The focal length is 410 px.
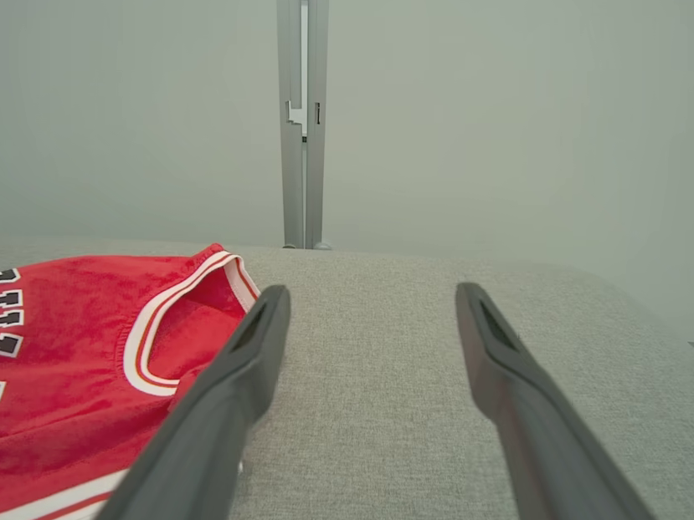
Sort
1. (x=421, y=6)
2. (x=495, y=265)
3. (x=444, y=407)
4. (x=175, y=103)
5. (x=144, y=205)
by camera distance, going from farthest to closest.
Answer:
(x=144, y=205) > (x=175, y=103) > (x=421, y=6) > (x=495, y=265) > (x=444, y=407)

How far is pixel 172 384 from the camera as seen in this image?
26.3 centimetres

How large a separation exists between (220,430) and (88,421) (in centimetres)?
19.0

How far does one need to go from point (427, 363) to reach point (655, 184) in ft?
2.245

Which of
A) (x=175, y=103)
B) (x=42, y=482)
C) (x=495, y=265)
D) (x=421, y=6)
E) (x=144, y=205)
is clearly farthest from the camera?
(x=144, y=205)

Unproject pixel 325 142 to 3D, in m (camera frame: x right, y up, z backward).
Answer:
(-0.038, 0.210, -0.742)

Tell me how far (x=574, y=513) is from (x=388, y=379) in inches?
9.76

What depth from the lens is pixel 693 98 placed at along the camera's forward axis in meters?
0.664

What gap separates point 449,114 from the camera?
0.708 m

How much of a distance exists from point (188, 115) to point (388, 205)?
386 mm

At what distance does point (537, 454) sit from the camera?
2.54 inches

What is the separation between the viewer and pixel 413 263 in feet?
1.616

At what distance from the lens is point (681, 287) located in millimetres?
814

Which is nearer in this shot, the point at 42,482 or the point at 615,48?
the point at 42,482

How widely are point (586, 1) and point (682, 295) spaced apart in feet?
1.990

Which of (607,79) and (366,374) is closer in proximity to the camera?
(366,374)

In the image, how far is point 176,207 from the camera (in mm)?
793

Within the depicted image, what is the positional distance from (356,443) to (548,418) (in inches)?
7.98

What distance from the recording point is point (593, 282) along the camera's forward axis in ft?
1.594

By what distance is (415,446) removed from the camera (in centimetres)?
25.0

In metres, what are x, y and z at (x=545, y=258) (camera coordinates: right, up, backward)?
(0.394, 0.002, -0.811)

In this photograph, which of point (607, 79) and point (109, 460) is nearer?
point (109, 460)

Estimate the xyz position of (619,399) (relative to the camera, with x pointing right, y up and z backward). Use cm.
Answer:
(20.3, -10.4, -29.9)
